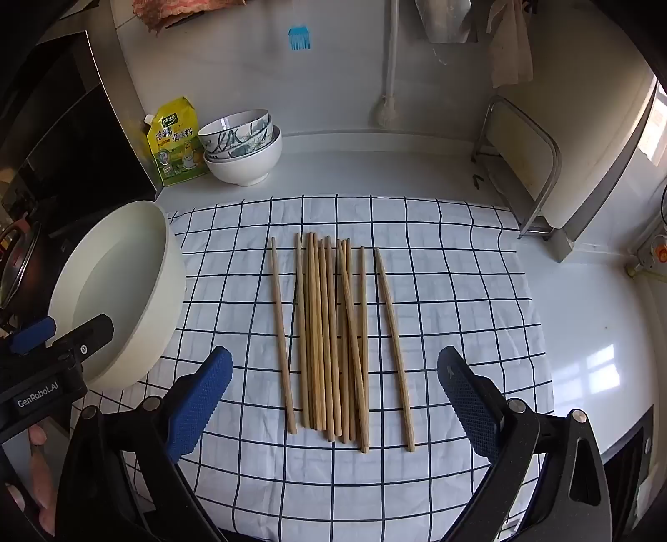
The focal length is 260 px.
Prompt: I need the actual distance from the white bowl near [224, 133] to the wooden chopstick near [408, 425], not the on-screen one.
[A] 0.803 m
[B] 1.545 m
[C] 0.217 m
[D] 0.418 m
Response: D

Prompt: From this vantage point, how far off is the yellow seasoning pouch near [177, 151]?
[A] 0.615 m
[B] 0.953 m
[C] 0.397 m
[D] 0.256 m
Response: C

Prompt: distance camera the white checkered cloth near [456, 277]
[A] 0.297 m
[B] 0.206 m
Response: A

